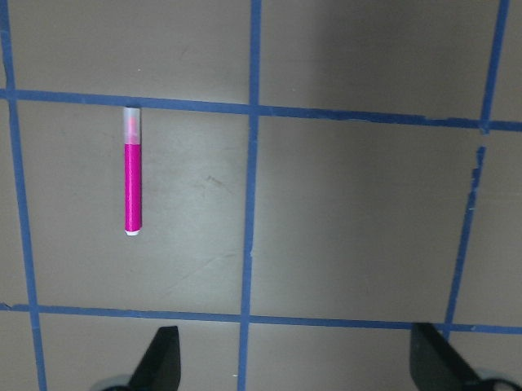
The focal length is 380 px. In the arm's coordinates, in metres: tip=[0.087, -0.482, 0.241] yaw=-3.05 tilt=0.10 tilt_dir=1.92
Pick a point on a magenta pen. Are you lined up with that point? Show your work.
Magenta pen: at (132, 174)
Spot straight below the gripper: (269, 200)
Error right in the picture ≈ -0.143 m
Error up in the picture ≈ 0.032 m
Picture right, in the arm's axes = (cos(yaw), sin(yaw)) = (cos(-3.05), sin(-3.05)) = (-0.996, -0.091)
Picture up, in the arm's axes = (-sin(yaw), cos(yaw)) = (0.091, -0.996)
Move = error right · picture right + error up · picture up = -0.143 · (-0.996, -0.091) + 0.032 · (0.091, -0.996) = (0.145, -0.019) m
Goal = tip + move = (0.087, -0.482) + (0.145, -0.019) = (0.232, -0.501) m
Length of the move = √(0.145² + (-0.019)²) = 0.146 m
Lined up (within 0.02 m)? 0.146 ≥ 0.02, so no
